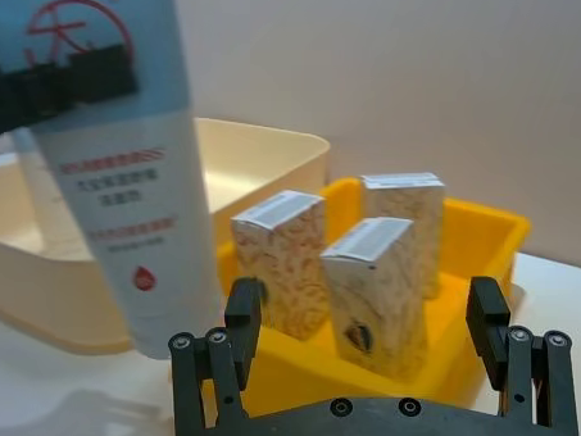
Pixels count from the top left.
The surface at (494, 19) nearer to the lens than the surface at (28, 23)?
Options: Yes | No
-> No
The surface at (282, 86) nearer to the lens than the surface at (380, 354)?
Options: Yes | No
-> No
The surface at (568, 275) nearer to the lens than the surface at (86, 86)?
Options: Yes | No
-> No
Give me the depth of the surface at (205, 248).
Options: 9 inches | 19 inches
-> 9 inches
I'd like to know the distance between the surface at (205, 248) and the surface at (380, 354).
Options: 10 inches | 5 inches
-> 5 inches
